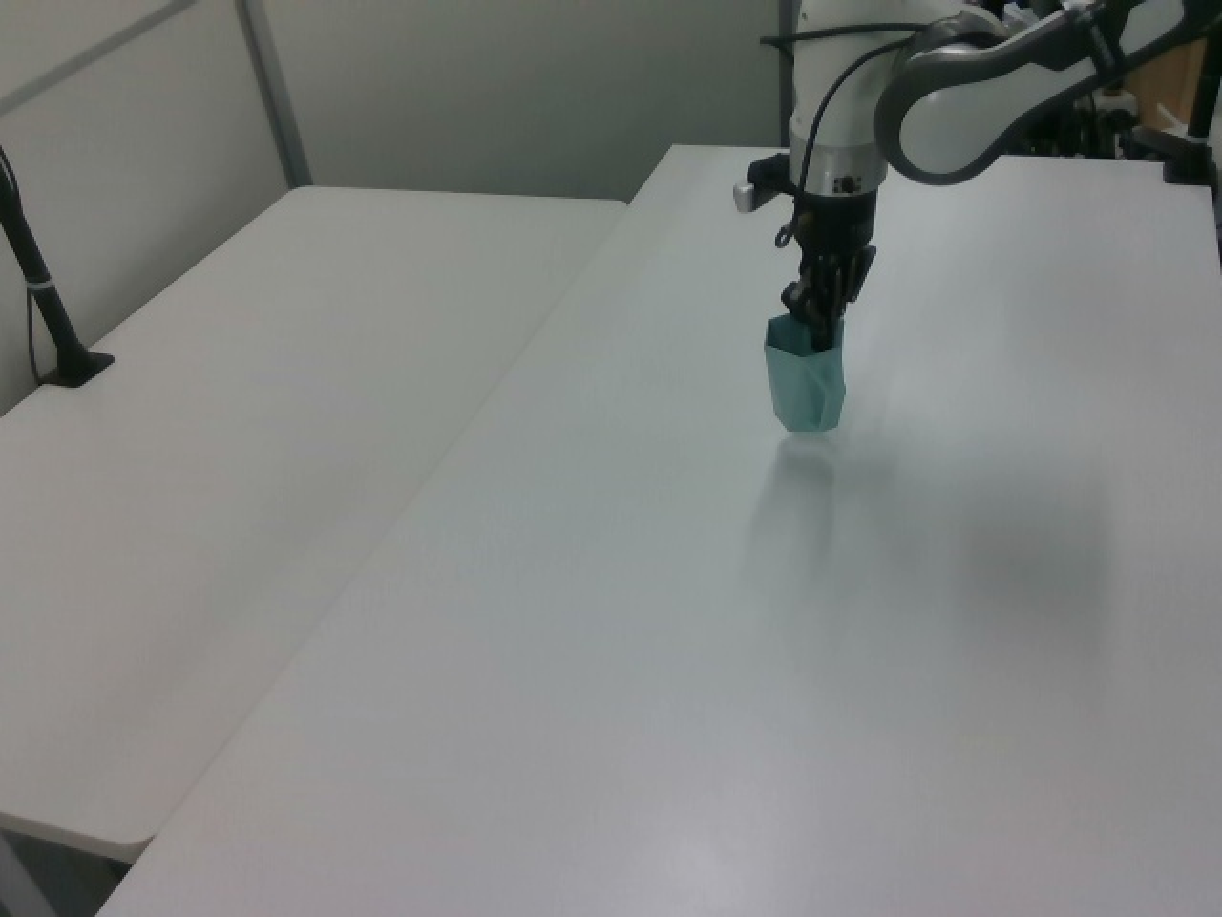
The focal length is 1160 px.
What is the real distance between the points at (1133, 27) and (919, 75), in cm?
14.7
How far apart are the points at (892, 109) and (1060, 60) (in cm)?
12.2
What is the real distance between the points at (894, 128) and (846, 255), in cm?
22.7
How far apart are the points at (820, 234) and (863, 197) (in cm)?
5.0
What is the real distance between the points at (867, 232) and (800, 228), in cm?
6.1
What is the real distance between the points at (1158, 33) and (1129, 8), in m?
0.028
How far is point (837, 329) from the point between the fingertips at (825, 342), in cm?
2.1
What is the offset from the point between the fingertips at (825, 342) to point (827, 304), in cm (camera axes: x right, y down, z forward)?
-0.8, -3.2, -5.4
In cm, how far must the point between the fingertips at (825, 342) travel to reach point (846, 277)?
8.0
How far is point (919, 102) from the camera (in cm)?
87.4
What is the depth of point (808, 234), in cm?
107.1
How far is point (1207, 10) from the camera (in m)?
0.811
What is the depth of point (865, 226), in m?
1.063
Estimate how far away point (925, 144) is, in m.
0.884
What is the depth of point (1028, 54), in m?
0.843
